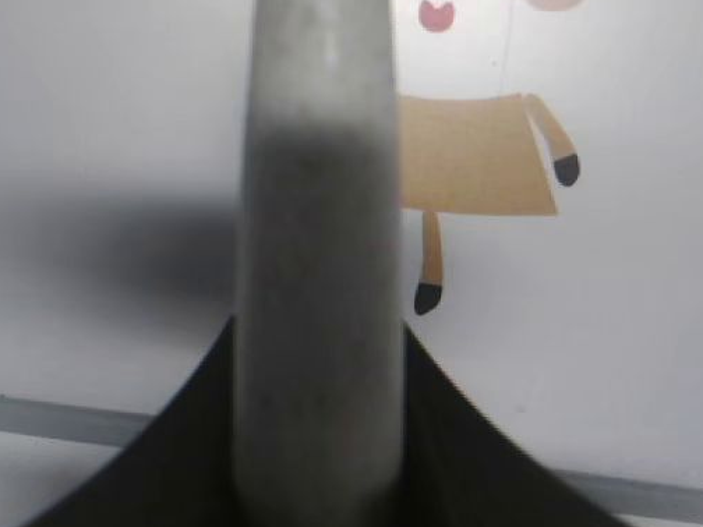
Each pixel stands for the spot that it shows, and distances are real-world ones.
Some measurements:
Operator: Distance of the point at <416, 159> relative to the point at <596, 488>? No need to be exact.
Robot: 8 centimeters
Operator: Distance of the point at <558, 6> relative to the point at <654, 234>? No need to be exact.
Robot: 5 centimeters
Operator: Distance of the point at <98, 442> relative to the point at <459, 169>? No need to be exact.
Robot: 10 centimeters
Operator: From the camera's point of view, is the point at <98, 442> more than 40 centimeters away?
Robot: no
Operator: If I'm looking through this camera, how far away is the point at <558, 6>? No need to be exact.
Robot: 13 centimeters
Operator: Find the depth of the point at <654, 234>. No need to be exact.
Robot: 14 centimeters
